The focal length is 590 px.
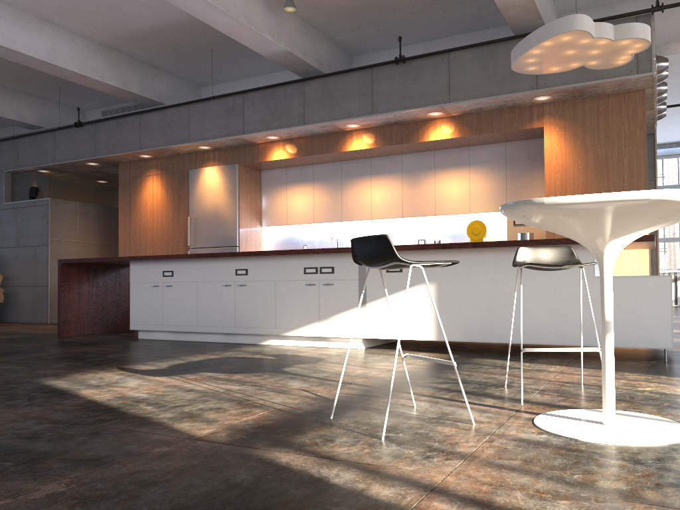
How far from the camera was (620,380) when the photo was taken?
3.66 meters

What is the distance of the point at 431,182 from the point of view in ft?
26.5

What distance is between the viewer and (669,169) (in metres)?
14.6

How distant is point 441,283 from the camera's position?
5192 millimetres

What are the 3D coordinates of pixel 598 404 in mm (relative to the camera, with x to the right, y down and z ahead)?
(1181, 688, 2971)

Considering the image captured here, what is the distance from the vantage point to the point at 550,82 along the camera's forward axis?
638 centimetres

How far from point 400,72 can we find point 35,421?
5.78 meters

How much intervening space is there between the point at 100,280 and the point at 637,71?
22.6 ft

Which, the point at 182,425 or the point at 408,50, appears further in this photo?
the point at 408,50

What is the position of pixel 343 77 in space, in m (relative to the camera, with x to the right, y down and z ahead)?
(-0.28, -2.44, 7.54)

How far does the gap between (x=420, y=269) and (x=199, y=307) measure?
2.60 metres

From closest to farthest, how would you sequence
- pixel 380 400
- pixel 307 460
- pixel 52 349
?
pixel 307 460 → pixel 380 400 → pixel 52 349

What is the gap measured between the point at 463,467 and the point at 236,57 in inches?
314

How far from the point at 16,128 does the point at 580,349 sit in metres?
12.8

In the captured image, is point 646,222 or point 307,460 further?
point 646,222

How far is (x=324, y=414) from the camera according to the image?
9.16 feet

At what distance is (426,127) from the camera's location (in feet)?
24.7

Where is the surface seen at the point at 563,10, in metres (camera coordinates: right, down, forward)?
(2.45, -3.18, 7.27)

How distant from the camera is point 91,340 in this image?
21.9 feet

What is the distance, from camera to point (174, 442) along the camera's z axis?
232 centimetres

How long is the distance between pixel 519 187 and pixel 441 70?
70.6 inches

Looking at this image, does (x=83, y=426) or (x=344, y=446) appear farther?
(x=83, y=426)

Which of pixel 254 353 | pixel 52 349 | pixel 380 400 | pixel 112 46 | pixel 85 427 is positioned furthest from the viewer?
pixel 112 46
